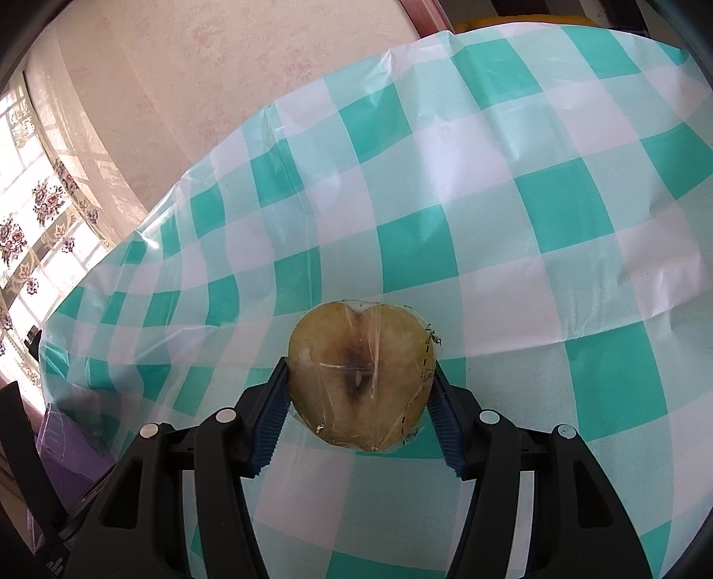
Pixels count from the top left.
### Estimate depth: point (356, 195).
roughly 0.222 metres

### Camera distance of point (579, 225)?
roughly 0.127 metres

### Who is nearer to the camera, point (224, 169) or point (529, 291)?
point (529, 291)

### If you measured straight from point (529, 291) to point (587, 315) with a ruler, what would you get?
roughly 0.040 metres

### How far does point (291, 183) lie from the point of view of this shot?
roughly 0.241 metres

